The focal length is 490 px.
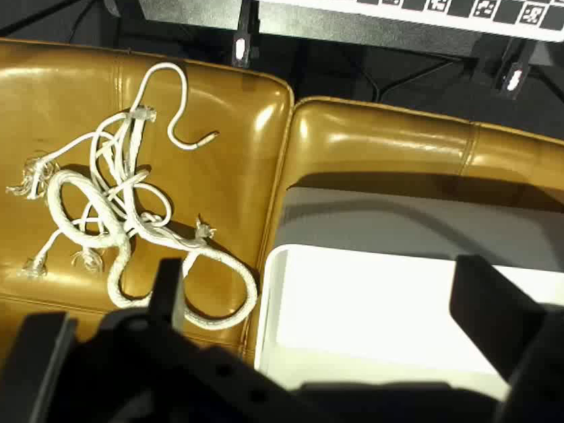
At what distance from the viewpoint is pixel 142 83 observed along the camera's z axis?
1.992 feet

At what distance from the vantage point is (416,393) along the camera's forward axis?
0.098 meters

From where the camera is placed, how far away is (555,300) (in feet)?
2.137

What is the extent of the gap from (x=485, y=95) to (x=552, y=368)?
53.19 inches

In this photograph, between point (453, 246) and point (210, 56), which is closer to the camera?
point (453, 246)

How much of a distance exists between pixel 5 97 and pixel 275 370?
1.733 ft

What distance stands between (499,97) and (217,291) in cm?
96.5

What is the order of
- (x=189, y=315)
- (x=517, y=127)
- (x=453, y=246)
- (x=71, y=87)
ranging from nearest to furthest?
(x=453, y=246)
(x=71, y=87)
(x=189, y=315)
(x=517, y=127)

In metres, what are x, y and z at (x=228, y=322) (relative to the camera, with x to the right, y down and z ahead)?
(-0.081, 0.168, 0.735)

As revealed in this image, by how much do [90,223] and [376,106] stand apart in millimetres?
429

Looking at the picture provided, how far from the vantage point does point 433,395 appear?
9.7 centimetres

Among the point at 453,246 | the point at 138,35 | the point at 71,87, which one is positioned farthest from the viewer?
the point at 138,35

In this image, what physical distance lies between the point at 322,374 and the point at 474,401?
652 millimetres

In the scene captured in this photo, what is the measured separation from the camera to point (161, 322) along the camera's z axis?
0.114 meters

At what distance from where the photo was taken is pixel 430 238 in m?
0.533

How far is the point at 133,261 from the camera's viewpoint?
726mm

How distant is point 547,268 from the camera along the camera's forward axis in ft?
1.634

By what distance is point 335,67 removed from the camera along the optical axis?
4.216 ft

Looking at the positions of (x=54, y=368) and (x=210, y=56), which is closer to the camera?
(x=54, y=368)

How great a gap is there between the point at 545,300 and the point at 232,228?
41.0 centimetres

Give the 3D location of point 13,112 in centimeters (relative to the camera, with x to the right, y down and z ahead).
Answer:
(-35.8, -13.2, 63.2)

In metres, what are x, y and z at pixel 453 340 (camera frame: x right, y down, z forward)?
(0.239, 0.182, 0.718)

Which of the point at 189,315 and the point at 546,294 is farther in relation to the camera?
the point at 189,315
